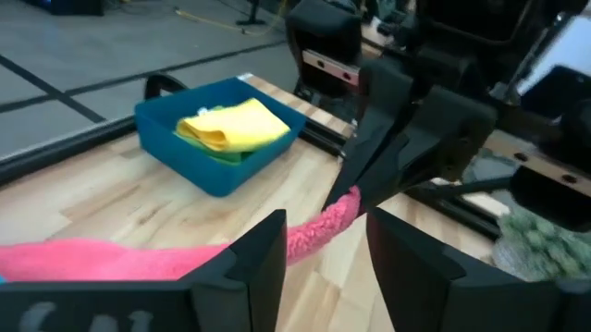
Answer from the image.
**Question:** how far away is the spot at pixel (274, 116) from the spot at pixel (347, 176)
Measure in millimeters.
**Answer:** about 424 mm

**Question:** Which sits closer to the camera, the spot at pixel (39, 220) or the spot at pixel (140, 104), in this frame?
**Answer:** the spot at pixel (39, 220)

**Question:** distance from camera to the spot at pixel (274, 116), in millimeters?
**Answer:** about 550 mm

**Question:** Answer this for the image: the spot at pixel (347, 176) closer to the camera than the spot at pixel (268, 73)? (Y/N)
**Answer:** Y

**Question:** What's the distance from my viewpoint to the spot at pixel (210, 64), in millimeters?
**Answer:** about 2843 mm

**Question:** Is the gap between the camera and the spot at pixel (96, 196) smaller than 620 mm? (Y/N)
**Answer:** Y

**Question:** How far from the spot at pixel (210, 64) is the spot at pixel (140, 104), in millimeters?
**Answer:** about 2622 mm

